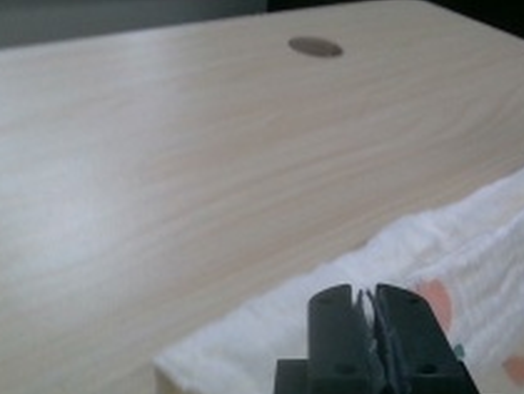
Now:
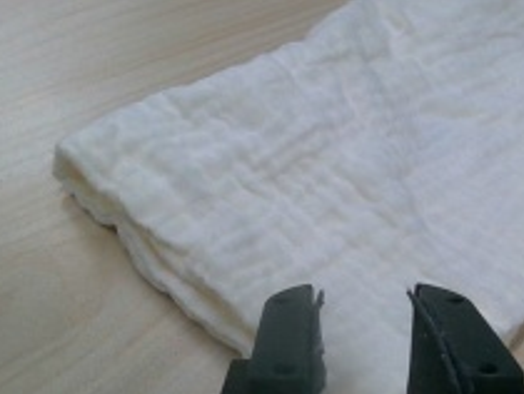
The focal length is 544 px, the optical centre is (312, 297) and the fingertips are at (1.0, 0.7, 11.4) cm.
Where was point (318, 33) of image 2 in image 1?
[372, 243]
